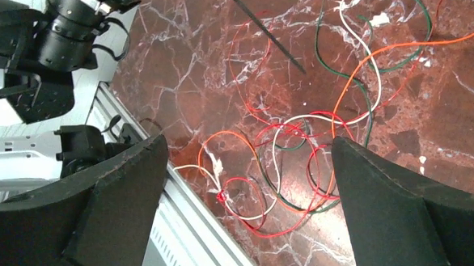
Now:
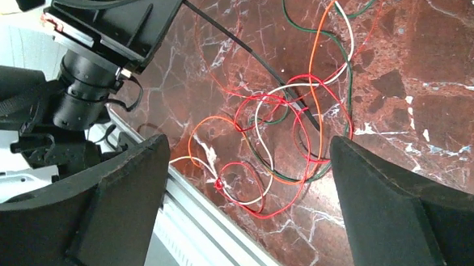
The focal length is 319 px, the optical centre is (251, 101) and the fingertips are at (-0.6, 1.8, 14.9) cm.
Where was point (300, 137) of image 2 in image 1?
[311, 169]
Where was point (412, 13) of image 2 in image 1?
[439, 82]
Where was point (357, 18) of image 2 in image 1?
[387, 73]
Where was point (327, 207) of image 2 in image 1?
[327, 240]
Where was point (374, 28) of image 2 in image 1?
[402, 87]
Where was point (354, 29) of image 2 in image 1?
[382, 83]
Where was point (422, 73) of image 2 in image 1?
[439, 138]
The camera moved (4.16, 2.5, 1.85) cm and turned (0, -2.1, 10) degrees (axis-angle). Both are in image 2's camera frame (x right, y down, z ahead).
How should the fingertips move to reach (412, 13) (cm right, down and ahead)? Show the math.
Match in image 1: (439, 82)
Lens distortion: small
Without the rotation = (439, 82) rotated by (0, 2.1, -10) degrees = (449, 47)
Parallax in x = 449 - 412 = 37 px
Pixels from centre = 449 - 251 = 198 px
Depth = (focal length · move right - pixels from centre · move ahead) / parallax = (319 · 4.16 - 198 · 1.85) / 37 = (1327.04 - 366.3) / 37 = 960.74 / 37 = 26.0 cm
Right of the camera ≈ 13.3 cm
Down from the camera ≈ -7.3 cm
Offset = (right, down, depth) - fingertips = (13.3, -7.3, 26.0) - (-0.6, 1.8, 14.9) = (13.9, -9.1, 11.1) cm
Between the fingers? no
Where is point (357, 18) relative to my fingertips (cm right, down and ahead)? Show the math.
Match in image 1: (387, 73)
Lens distortion: small
Without the rotation = (387, 73) rotated by (0, 2.1, -10) degrees = (394, 48)
Parallax in x = 394 - 357 = 37 px
Pixels from centre = 394 - 251 = 143 px
Depth = (focal length · move right - pixels from centre · move ahead) / parallax = (319 · 4.16 - 143 · 1.85) / 37 = (1327.04 - 264.55) / 37 = 1062.49 / 37 = 28.7 cm
Right of the camera ≈ 9.6 cm
Down from the camera ≈ -7.6 cm
Offset = (right, down, depth) - fingertips = (9.6, -7.6, 28.7) - (-0.6, 1.8, 14.9) = (10.2, -9.4, 13.8) cm
Between the fingers? no
